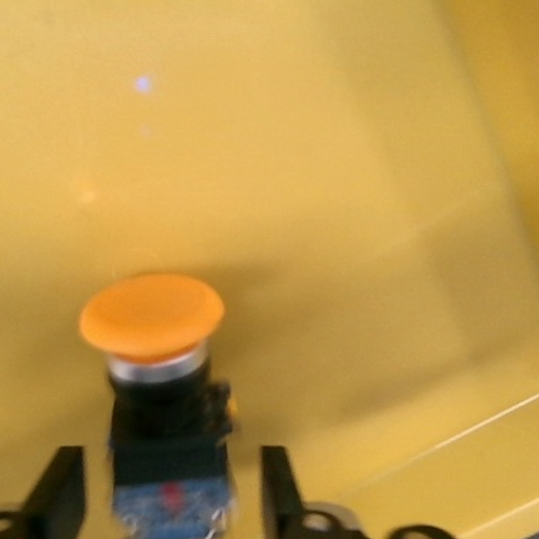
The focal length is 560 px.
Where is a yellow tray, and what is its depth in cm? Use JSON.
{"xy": [536, 142], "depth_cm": 15.6}
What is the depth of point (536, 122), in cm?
15.1
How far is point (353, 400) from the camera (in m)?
0.191
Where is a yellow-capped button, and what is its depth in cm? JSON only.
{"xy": [151, 320], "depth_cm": 14.6}
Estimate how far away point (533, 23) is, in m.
0.134
